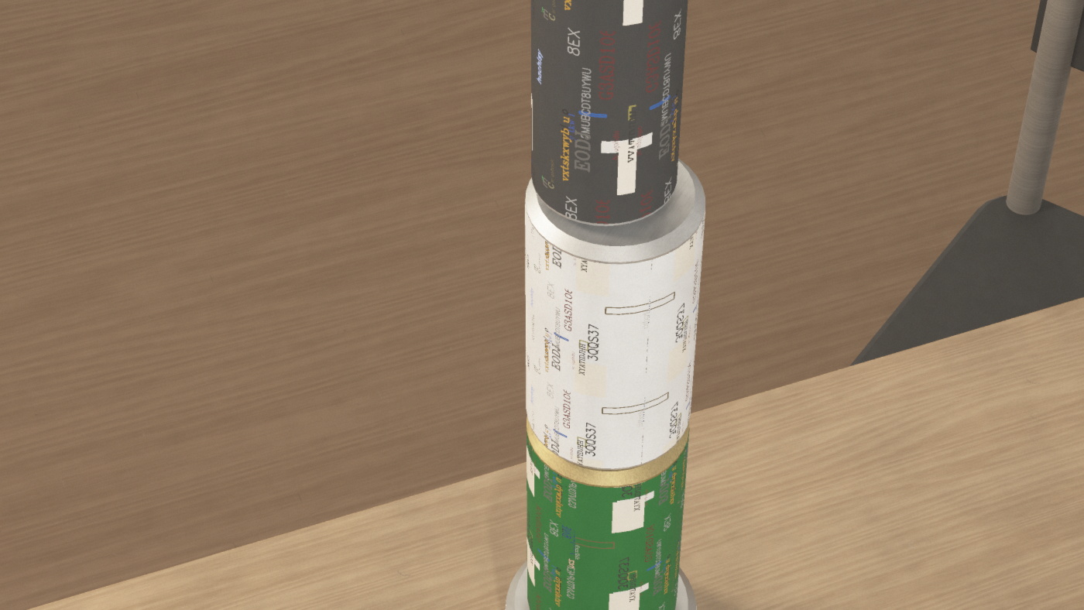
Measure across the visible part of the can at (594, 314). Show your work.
Physical size ≈ 6.4 cm
Edges: (526, 314), (697, 314)
Size in the image = 697 - 526 = 171 px
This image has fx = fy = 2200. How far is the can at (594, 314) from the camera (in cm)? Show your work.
Depth = focal length * physical size / size in the image = 2200 * 6.4 / 171 = 82.3 cm
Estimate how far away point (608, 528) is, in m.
0.887
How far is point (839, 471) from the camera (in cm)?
107.4
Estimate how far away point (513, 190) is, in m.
2.498
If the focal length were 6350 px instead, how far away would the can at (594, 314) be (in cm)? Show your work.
Depth = focal length * physical size / size in the image = 6350 * 6.4 / 171 = 237.7 cm
